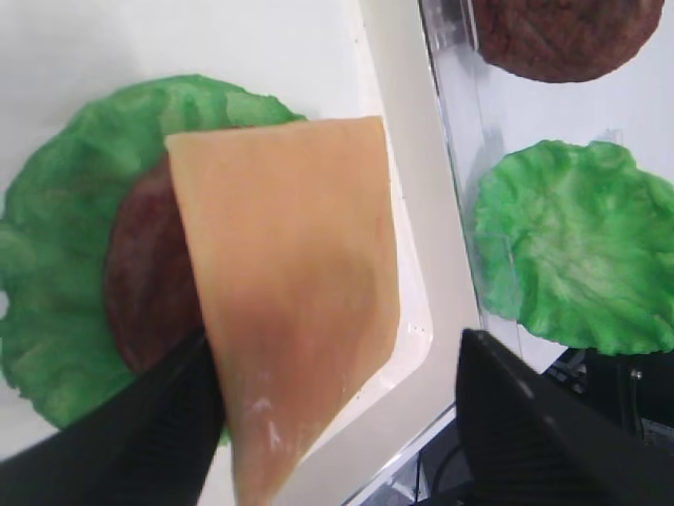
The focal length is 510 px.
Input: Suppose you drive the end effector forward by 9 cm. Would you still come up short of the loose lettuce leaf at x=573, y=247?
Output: Yes.
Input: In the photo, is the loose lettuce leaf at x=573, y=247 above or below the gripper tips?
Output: In the photo, the loose lettuce leaf at x=573, y=247 is above the gripper tips.
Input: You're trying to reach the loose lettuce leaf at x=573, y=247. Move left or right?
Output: Going by the photo, right.
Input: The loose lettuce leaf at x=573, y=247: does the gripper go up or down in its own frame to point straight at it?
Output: It's down in the gripper's frame.
